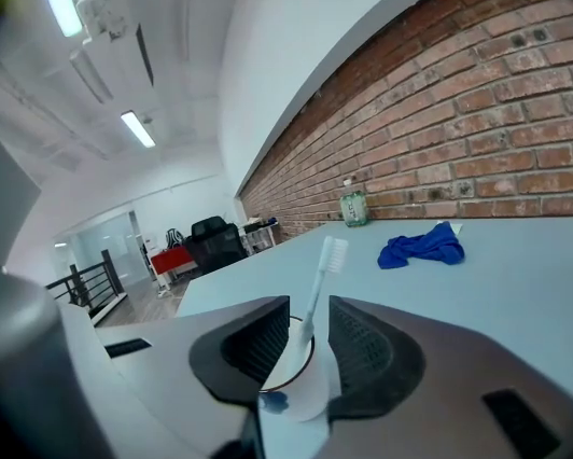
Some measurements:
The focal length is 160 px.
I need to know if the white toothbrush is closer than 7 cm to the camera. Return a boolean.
false
